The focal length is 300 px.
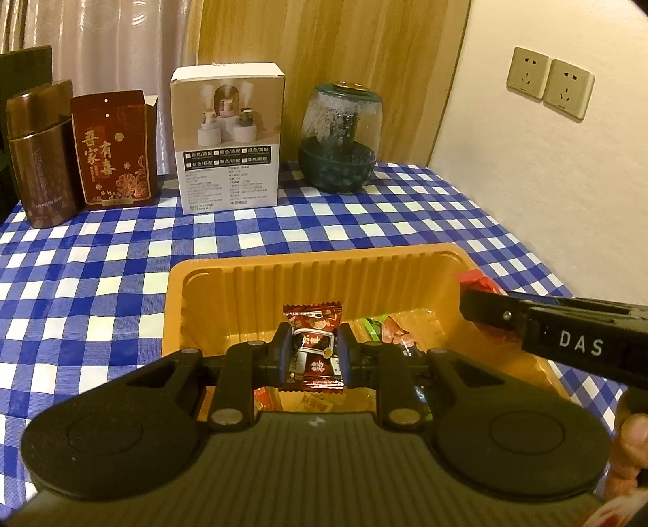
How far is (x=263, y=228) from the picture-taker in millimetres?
372

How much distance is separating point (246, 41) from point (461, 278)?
0.44 meters

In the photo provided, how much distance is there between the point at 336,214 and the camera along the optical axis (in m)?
0.42

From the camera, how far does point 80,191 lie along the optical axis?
333 millimetres

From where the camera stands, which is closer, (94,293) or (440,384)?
(440,384)

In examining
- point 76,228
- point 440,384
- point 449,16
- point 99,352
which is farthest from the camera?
point 449,16

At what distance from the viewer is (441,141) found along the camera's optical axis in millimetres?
606

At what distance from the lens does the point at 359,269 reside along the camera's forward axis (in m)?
0.26

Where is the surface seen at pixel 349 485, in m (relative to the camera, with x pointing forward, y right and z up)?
(0.041, 0.006, -0.040)

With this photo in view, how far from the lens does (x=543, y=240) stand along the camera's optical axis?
0.41 m

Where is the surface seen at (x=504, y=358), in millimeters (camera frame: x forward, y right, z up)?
(212, 162, -88)

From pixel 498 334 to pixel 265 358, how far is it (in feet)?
0.43

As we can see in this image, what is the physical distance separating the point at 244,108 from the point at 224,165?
0.08m

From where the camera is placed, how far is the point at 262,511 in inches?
1.37

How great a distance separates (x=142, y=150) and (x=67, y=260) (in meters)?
0.17

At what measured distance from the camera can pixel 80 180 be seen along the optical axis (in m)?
0.33

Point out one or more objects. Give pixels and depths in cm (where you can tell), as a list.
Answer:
- white carton (227, 138): 33.1 cm
- blue-and-white checked tablecloth (101, 268): 27.3 cm
- brown tin (41, 154)
- dark red-and-black snack packet (313, 345): 14.6 cm
- red gift box (114, 150): 30.8 cm
- dark green glass jar (340, 138)

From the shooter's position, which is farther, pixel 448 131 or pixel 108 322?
pixel 448 131
